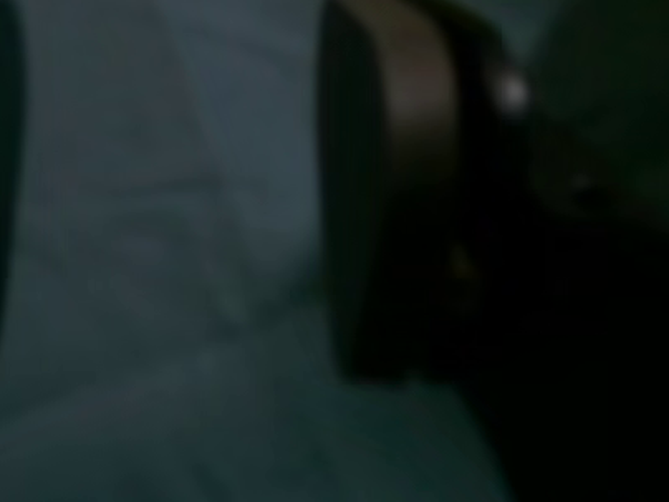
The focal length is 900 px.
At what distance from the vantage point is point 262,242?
230mm

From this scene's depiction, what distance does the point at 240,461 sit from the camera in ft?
0.749

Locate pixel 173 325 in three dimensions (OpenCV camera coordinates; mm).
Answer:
(-42, 19, 231)

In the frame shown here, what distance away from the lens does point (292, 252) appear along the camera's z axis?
22.9 centimetres

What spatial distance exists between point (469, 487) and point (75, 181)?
12.3cm

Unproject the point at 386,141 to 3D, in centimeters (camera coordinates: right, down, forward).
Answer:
(0.5, -1.1, 8.7)

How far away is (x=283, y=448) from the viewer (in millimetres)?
228

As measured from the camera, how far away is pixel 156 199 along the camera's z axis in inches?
9.14

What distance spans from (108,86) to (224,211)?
0.047 m

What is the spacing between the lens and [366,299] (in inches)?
3.68

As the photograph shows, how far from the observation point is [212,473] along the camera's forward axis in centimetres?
22.9

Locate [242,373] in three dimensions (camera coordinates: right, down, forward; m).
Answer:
(-0.024, 0.030, 0.229)

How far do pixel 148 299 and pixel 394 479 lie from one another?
0.243ft

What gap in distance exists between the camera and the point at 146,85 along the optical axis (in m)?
0.233

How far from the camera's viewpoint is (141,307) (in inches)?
9.12
